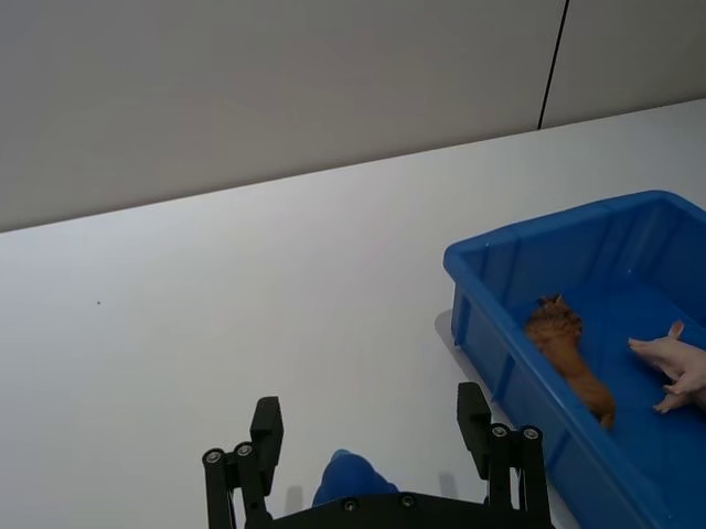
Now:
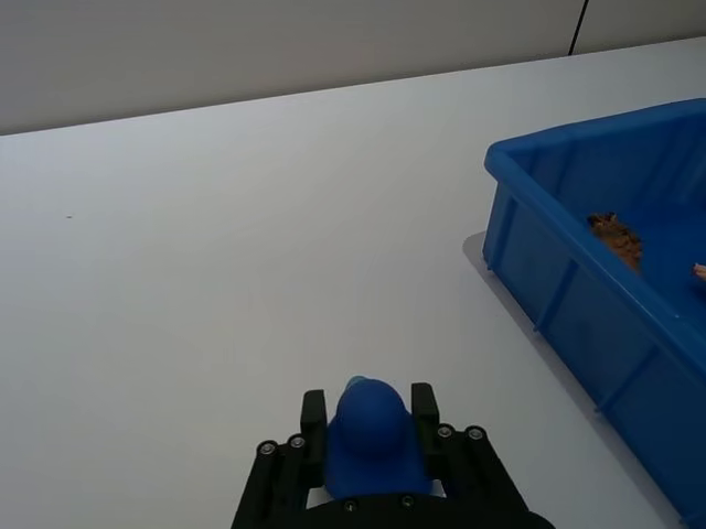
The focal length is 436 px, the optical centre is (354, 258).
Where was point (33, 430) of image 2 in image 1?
[73, 498]
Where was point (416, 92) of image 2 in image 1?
[399, 171]
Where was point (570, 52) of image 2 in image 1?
[539, 125]
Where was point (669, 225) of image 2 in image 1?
[614, 299]
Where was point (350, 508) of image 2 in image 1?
on the gripper
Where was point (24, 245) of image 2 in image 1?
[61, 329]
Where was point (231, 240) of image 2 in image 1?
[235, 321]
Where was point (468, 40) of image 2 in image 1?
[446, 121]
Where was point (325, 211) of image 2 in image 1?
[317, 291]
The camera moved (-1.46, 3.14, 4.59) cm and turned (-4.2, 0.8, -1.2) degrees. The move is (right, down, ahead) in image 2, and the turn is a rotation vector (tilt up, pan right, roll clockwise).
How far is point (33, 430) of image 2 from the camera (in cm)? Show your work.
In image 1: (73, 498)
Lens distortion: small
With the camera's turn undone = (73, 498) rotated by (4.2, -0.8, 1.2) degrees = (70, 454)
Disparity in x = 70 - 33 = 37 px
Pixels from centre = 70 - 354 = -284 px
Depth = (focal length * move right - pixels from centre * move ahead) / disparity = (436 * (-1.46) - (-284) * 4.59) / 37 = (-636.56 - (-1303.56)) / 37 = 667 / 37 = 18.0 cm
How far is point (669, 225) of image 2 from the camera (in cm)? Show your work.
In image 1: (614, 299)
Lens distortion: small
With the camera's turn undone = (614, 299) rotated by (4.2, -0.8, 1.2) degrees = (604, 272)
Disparity in x = 604 - 669 = -65 px
Pixels from centre = 604 - 354 = 250 px
Depth = (focal length * move right - pixels from centre * move ahead) / disparity = (436 * (-1.46) - 250 * 4.59) / (-65) = (-636.56 - 1147.5) / (-65) = -1784.06 / (-65) = 27.4 cm
